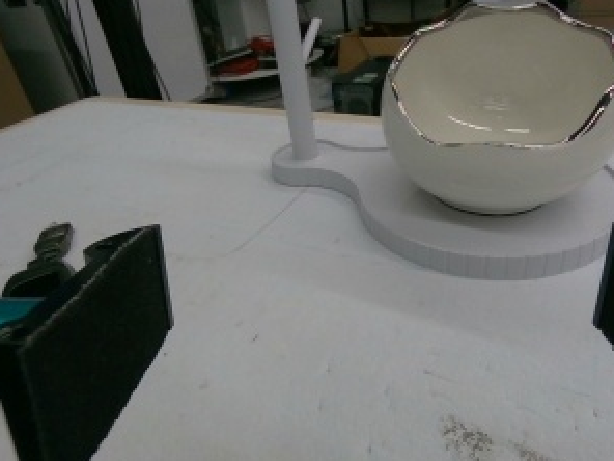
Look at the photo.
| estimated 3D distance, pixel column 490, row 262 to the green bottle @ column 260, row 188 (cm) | Not found |
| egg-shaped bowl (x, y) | column 505, row 111 |
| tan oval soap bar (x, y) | Not in view |
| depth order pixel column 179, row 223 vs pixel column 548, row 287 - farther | pixel column 179, row 223 |
